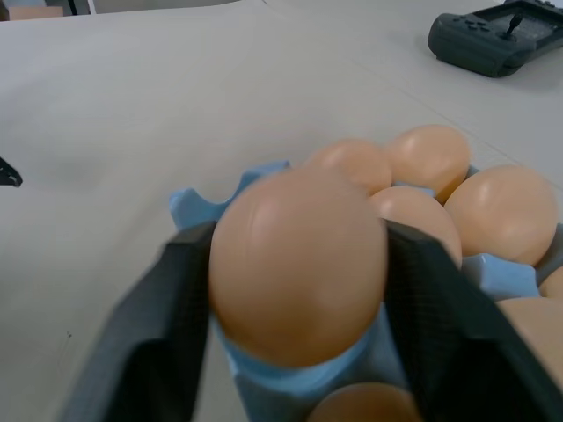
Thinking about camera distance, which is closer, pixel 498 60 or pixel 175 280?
pixel 175 280

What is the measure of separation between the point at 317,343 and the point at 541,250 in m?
0.12

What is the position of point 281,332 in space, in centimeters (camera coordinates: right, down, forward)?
(0.1, 2.4, 6.8)

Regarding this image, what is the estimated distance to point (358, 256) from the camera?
0.238ft

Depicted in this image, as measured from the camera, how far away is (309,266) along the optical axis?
0.07 meters

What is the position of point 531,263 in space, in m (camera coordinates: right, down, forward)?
(0.102, 0.021, 0.137)

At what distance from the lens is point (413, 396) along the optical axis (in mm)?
70

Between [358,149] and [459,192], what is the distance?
0.05 metres

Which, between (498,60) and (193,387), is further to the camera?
(498,60)

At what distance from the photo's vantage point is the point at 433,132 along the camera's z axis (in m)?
0.17

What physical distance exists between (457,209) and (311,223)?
0.10m

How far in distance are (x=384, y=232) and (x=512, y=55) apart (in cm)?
34.5

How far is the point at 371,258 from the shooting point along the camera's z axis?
7.4 cm

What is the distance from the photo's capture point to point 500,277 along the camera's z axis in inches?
4.91

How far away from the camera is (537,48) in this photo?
1.126ft

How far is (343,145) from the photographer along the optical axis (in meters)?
0.16

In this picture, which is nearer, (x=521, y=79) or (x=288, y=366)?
(x=288, y=366)

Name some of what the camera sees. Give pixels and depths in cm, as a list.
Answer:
- egg (296, 264): 6.9 cm
